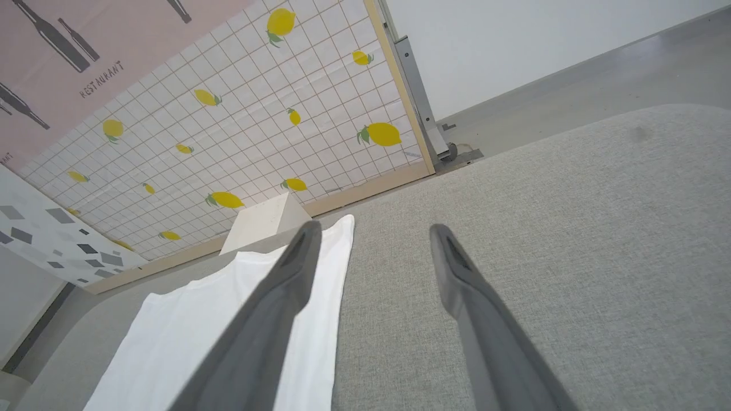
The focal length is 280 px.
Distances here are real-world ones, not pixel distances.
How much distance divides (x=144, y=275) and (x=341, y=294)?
1469 millimetres

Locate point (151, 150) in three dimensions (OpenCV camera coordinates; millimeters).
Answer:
(-661, -163, 846)

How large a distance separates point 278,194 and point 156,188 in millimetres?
420

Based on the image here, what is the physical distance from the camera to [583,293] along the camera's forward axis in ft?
0.606

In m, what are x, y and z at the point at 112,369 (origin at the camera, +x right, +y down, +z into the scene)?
(-0.321, 0.210, 0.338)

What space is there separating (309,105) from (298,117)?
0.047m

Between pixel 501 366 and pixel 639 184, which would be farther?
pixel 639 184

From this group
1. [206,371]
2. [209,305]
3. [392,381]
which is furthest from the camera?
[209,305]

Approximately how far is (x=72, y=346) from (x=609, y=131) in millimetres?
868

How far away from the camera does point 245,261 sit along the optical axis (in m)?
0.363

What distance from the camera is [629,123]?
285 millimetres

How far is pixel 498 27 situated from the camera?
2.587 feet

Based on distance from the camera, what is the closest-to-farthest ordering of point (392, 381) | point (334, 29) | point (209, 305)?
point (392, 381)
point (209, 305)
point (334, 29)

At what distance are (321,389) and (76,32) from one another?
3.128 ft

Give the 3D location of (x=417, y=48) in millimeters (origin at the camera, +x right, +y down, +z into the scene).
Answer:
(152, -461, 826)

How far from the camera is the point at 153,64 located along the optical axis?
68.2 centimetres

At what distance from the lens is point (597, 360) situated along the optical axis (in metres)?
0.157

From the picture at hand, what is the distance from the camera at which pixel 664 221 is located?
19.6cm

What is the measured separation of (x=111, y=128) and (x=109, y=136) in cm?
3.2

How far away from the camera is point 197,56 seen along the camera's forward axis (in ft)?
2.207

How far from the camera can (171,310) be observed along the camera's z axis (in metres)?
0.375

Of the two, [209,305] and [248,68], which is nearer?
[209,305]

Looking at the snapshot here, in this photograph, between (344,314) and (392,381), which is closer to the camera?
(392,381)
